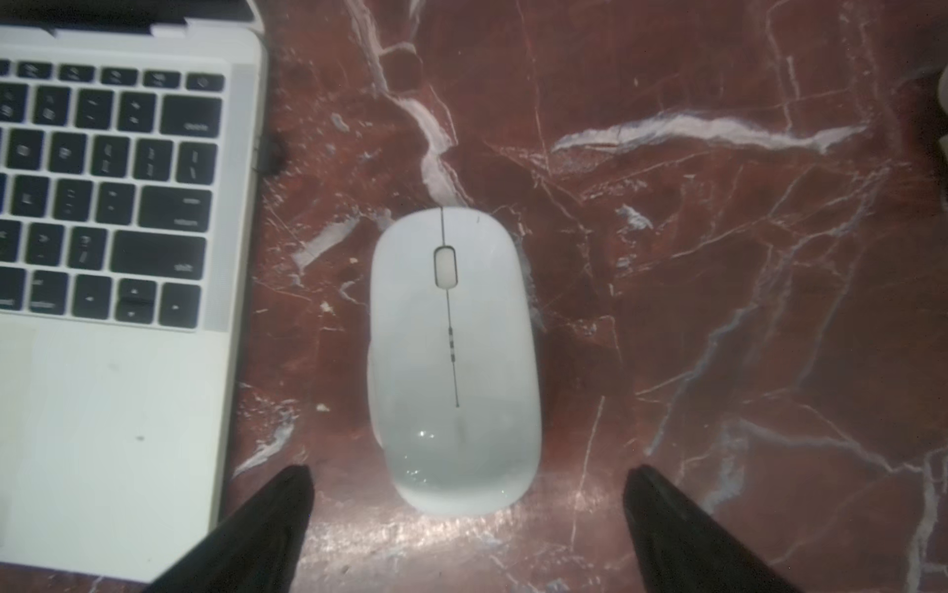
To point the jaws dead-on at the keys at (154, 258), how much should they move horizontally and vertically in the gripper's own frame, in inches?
Left: 5.2 inches; up: 1.5 inches
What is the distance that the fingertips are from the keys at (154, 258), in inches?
Approximately 6.0 inches
